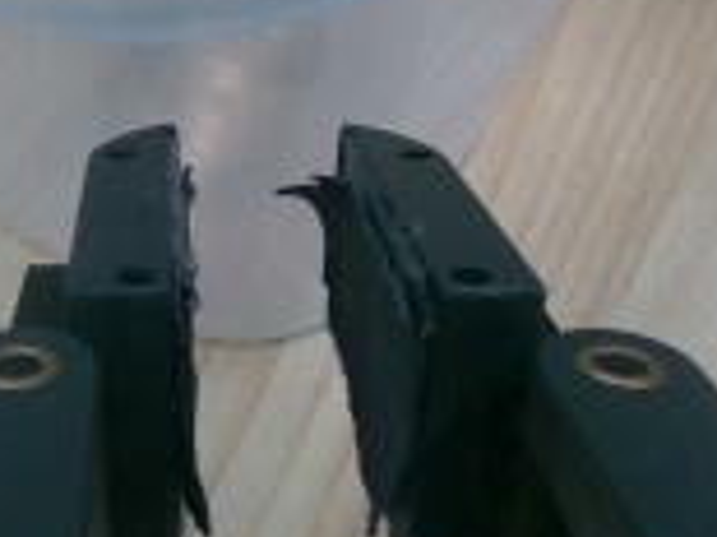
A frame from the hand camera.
Q1. Now find how far point (552,418) is from point (99,298). Answer in centimeters.
A1. About 3.5 centimetres, straight-line.

Q2. Which is closer to where the photo was taken from, point (326,428) or point (136,488)?
A2. point (136,488)

Q3. Need depth of point (20,483) from the camera. Answer in centimeters.
A3. Somewhere near 6.2 centimetres.

Q4. What's the camera depth reading for point (99,298), in centimeters?
A4. About 7.8 centimetres from the camera.

Q5. What's the camera's distance to point (562,178), in centimeters?
A5. Around 17.8 centimetres.

Q6. Estimate depth: point (571,178). Answer in centimeters.
A6. Point (571,178) sits about 17.8 centimetres away.

Q7. Measure how far point (136,488) and point (562,178) are from each other. Answer in centimeters.
A7. That's roughly 11.4 centimetres.

Q8. Measure the straight-line distance from point (20,483) to point (326,428). Answer in centimeters.
A8. Looks like 10.0 centimetres.

